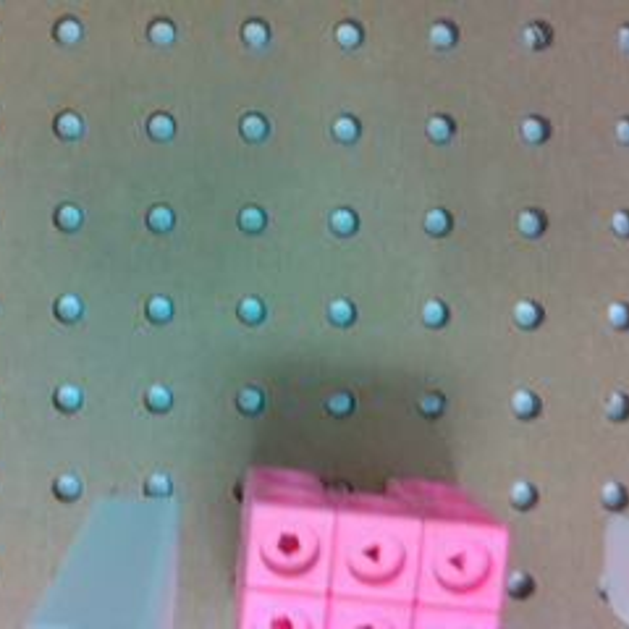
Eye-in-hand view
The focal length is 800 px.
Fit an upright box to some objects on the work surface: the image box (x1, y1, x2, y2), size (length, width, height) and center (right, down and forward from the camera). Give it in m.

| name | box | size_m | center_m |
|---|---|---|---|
| pink plastic block | [236, 467, 335, 595] | [0.022, 0.021, 0.040] | [-0.009, 0.052, 0.203] |
| pink plastic block | [330, 493, 422, 605] | [0.020, 0.019, 0.040] | [0.011, 0.053, 0.205] |
| pink plastic block | [388, 480, 508, 611] | [0.021, 0.020, 0.039] | [0.030, 0.055, 0.207] |

